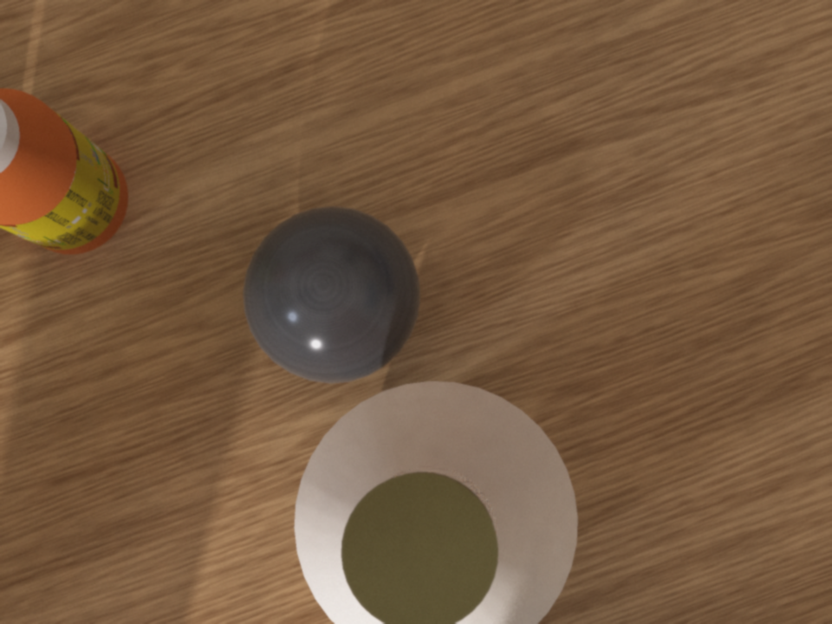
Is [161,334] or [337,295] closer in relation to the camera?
[337,295]

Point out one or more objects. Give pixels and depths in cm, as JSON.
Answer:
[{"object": "bottle", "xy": [434, 519], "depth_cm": 28.0}]

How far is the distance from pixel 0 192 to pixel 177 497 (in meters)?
0.154

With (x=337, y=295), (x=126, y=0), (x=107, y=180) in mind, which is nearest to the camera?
(x=337, y=295)

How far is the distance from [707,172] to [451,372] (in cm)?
13.0

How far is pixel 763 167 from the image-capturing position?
586mm

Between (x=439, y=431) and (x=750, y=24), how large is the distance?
0.299m

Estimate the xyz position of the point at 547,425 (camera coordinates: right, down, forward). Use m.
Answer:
(0.052, 0.045, 0.580)

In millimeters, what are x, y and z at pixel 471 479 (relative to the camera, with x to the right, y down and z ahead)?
(13, 39, 340)

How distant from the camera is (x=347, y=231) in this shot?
531 mm

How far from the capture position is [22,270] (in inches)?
23.41

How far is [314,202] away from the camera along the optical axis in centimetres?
59.2

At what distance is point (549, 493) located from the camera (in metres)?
0.377

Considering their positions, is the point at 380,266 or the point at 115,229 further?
the point at 115,229

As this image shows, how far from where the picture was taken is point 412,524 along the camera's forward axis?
0.280 m

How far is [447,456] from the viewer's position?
1.150 feet

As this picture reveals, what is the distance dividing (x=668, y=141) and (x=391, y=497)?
0.342 metres

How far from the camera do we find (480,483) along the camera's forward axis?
0.345 metres
